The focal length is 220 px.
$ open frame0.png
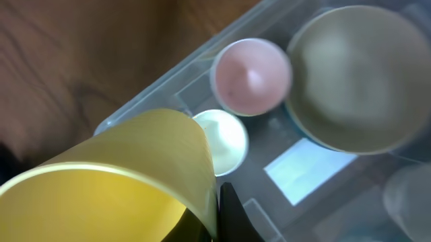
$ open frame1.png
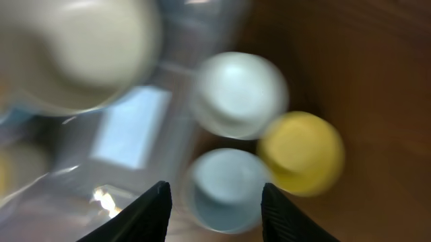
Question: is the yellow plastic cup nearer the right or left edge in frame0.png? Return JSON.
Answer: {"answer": "left"}

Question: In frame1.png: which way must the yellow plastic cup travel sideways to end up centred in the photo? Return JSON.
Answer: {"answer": "left"}

